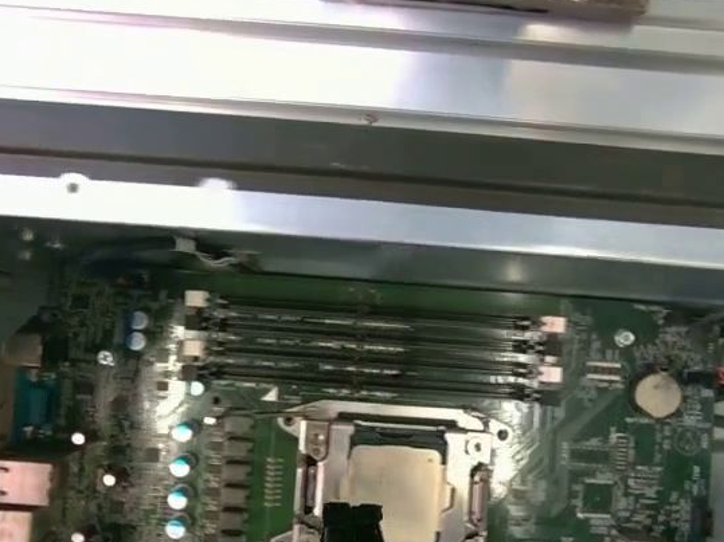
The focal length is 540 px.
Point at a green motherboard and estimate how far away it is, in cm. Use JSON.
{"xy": [215, 389], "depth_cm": 23.4}
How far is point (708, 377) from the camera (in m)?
0.226
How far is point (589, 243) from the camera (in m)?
0.087
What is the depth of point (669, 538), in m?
0.236
